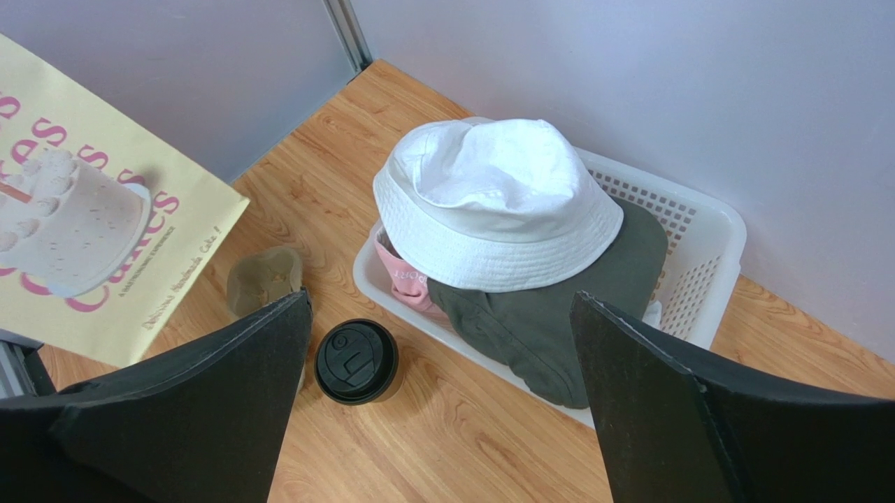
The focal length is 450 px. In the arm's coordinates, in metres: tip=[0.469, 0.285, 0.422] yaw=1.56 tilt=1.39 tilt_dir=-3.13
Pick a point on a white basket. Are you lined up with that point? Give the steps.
White basket: at (703, 224)
Spot straight below the gripper: (498, 440)
Offset right in the picture: about 0.233 m
Offset up in the picture: about 0.195 m
Picture right, in the arm's axes = (cos(yaw), sin(yaw)) = (cos(1.56), sin(1.56)) = (0.011, 1.000)
Picture up, in the arm's axes = (-sin(yaw), cos(yaw)) = (-1.000, 0.011)
Move = offset right * picture right + offset up * picture up = 0.233 * (0.011, 1.000) + 0.195 * (-1.000, 0.011) = (-0.192, 0.235) m
Target = tip + move = (0.469, 0.285) + (-0.192, 0.235) = (0.277, 0.520) m
Length of the move = sqrt((-0.192)^2 + 0.235^2) = 0.303 m
Lined up (within 0.02 m)? 0.303 >= 0.02, so no
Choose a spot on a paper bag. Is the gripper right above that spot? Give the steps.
Paper bag: at (113, 245)
Spot straight below the gripper: (498, 440)
Offset right in the picture: about -0.340 m
Offset up in the picture: about 0.151 m
Picture right, in the arm's axes = (cos(yaw), sin(yaw)) = (cos(1.56), sin(1.56)) = (0.011, 1.000)
Picture up, in the arm's axes = (-sin(yaw), cos(yaw)) = (-1.000, 0.011)
Move = offset right * picture right + offset up * picture up = -0.340 * (0.011, 1.000) + 0.151 * (-1.000, 0.011) = (-0.155, -0.338) m
Target = tip + move = (0.469, 0.285) + (-0.155, -0.338) = (0.314, -0.053) m
Length of the move = sqrt((-0.155)^2 + (-0.338)^2) = 0.372 m
Lined up (within 0.02 m)? 0.372 >= 0.02, so no
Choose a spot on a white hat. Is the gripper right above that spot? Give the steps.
White hat: at (501, 217)
Spot straight below the gripper: (498, 440)
Offset right in the picture: about 0.022 m
Offset up in the picture: about 0.167 m
Picture right, in the arm's axes = (cos(yaw), sin(yaw)) = (cos(1.56), sin(1.56)) = (0.011, 1.000)
Picture up, in the arm's axes = (-sin(yaw), cos(yaw)) = (-1.000, 0.011)
Move = offset right * picture right + offset up * picture up = 0.022 * (0.011, 1.000) + 0.167 * (-1.000, 0.011) = (-0.167, 0.024) m
Target = tip + move = (0.469, 0.285) + (-0.167, 0.024) = (0.302, 0.309) m
Length of the move = sqrt((-0.167)^2 + 0.024^2) = 0.169 m
Lined up (within 0.02 m)? 0.169 >= 0.02, so no
